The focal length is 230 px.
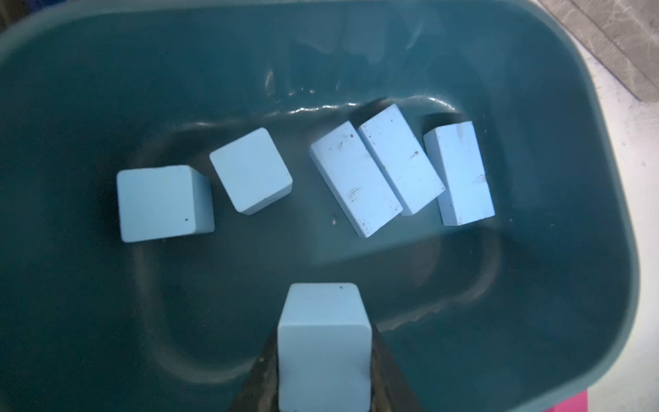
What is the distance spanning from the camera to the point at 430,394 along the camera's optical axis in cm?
9.8

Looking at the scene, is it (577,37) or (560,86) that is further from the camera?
(577,37)

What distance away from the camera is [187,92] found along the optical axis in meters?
0.114

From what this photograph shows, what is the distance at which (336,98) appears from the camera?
0.480ft

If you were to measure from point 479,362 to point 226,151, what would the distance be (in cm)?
15.2

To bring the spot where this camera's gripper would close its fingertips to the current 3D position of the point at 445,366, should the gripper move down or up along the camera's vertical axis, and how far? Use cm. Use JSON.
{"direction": "down", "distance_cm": 2.3}

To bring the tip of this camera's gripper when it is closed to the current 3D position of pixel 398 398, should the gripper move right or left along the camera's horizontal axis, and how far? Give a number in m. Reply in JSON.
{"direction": "right", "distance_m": 0.019}

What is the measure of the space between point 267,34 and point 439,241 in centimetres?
14.9

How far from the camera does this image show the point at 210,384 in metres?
0.124

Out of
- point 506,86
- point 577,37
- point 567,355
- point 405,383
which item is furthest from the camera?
point 577,37

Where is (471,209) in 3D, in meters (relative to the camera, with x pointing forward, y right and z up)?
(0.148, 0.093, -0.004)

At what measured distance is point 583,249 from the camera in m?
0.119

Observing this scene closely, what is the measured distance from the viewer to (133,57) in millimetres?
90

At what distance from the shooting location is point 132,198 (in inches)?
3.99

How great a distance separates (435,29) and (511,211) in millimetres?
116

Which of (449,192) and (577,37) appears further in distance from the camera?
(577,37)

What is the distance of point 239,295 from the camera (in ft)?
0.432

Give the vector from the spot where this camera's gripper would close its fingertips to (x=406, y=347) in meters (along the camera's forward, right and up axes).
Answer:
(0.033, 0.045, -0.025)

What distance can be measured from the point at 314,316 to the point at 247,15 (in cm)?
10.5

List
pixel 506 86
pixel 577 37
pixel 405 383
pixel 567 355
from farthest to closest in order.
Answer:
pixel 577 37 → pixel 506 86 → pixel 567 355 → pixel 405 383

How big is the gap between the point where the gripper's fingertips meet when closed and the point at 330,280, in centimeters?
4.7

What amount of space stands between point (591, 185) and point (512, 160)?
0.128 ft

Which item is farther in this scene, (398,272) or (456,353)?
(398,272)

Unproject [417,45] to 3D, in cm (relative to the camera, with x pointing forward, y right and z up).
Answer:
(12.2, 4.8, 7.7)

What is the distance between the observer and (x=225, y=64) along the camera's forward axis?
0.105 m

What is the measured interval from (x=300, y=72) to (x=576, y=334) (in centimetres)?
17.7

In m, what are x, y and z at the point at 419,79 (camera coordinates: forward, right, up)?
(0.146, 0.060, 0.073)
